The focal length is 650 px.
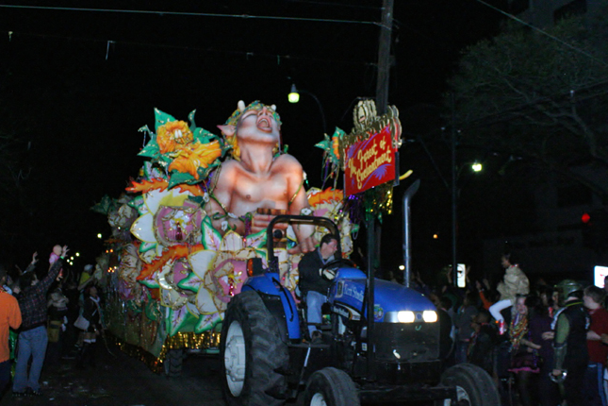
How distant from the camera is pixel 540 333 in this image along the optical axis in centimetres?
728

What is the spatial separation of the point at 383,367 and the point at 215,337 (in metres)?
3.77

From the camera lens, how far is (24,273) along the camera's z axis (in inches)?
358

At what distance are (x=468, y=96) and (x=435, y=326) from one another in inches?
523

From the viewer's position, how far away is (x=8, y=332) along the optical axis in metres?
7.23

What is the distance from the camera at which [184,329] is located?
909 centimetres

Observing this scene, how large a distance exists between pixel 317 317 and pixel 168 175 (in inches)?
177

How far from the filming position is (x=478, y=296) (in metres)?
11.0

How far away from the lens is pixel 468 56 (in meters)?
18.2

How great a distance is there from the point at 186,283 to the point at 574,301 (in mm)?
4948

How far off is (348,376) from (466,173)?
82.4ft

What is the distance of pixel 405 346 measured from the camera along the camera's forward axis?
19.5 ft

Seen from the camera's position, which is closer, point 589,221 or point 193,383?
point 193,383

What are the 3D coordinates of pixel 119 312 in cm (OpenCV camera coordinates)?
(-345, 204, 1230)

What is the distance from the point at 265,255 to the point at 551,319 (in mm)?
3961

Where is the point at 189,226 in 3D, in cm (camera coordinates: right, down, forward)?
(-168, 34, 964)

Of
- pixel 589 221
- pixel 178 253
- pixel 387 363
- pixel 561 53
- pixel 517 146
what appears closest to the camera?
pixel 387 363

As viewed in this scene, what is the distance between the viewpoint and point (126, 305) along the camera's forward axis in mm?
11591

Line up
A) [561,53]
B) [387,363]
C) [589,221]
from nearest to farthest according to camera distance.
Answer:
1. [387,363]
2. [589,221]
3. [561,53]

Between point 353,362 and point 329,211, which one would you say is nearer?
point 353,362

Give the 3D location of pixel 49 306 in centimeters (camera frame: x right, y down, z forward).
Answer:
(-472, 192, 1226)

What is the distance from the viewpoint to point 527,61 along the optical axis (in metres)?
17.3

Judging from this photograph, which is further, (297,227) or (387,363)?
(297,227)
